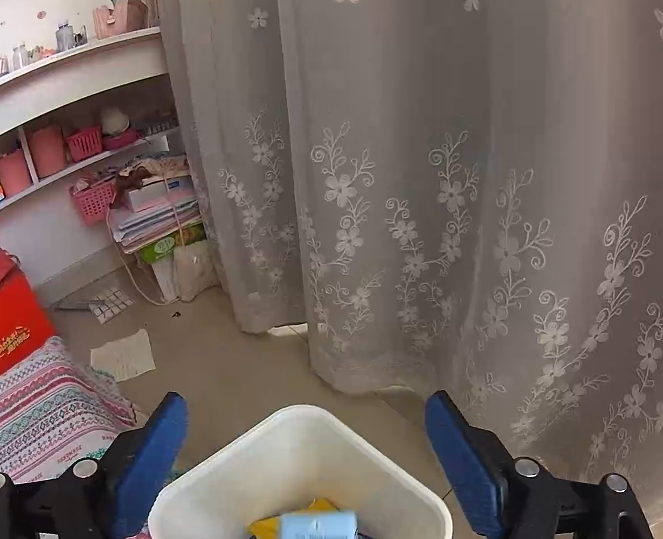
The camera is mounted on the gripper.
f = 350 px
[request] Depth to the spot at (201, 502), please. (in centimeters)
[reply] ~27.6cm
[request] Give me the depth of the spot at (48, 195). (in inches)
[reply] ~34.1in
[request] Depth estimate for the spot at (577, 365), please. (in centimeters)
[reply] ~30.0cm
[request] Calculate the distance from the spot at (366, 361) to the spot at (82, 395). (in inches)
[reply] ~17.6in
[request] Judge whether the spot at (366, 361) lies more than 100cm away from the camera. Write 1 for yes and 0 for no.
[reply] 0
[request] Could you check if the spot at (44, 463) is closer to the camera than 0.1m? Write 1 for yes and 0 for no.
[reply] 0
